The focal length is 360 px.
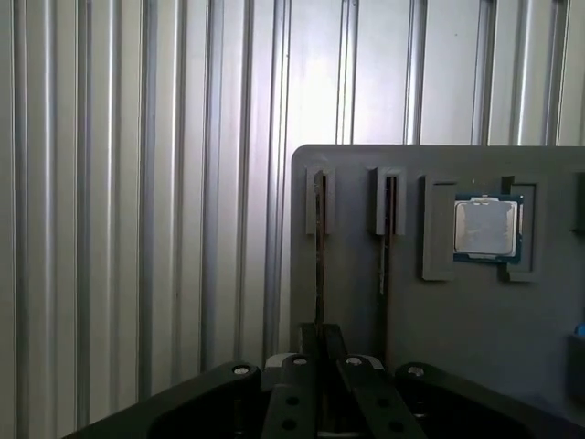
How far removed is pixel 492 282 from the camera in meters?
0.20

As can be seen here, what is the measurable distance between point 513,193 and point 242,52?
17.1 cm

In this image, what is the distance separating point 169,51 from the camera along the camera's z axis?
0.695 ft

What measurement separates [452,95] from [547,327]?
144 millimetres

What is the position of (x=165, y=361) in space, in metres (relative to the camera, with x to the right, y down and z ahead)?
(-0.079, 0.086, 0.223)

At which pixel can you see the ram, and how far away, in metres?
(320,229), 0.198 metres

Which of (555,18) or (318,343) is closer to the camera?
(318,343)

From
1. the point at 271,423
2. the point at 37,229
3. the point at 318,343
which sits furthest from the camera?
the point at 37,229

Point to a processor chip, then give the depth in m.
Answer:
(486, 227), 0.195 m

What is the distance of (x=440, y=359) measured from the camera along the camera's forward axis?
0.21 meters

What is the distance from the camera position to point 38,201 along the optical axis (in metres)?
0.22

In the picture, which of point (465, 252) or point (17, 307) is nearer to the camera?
point (465, 252)

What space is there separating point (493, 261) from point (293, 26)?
175mm

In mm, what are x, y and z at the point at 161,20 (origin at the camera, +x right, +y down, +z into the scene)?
(-78, -120, 212)

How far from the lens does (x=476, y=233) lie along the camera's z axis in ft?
0.65

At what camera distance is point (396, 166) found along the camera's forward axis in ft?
0.67

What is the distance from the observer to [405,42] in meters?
0.21

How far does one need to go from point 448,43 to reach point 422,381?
0.19 metres

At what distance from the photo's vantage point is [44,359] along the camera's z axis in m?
0.23
